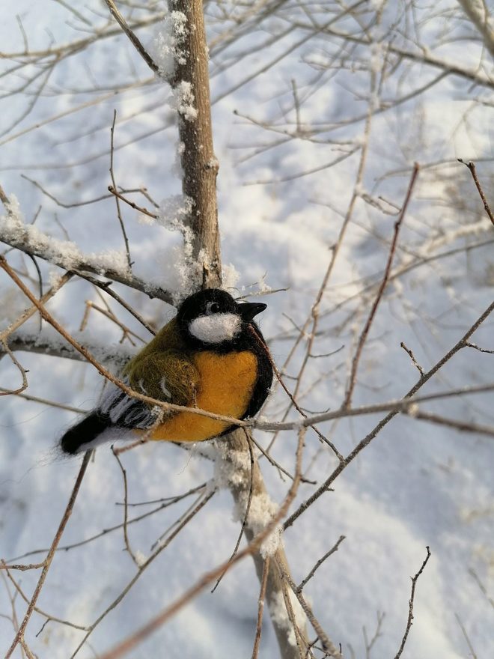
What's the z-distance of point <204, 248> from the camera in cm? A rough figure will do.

32 cm

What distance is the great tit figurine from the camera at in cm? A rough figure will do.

27 cm

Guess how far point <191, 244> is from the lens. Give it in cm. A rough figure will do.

32 cm

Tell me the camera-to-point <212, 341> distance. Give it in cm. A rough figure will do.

28 cm

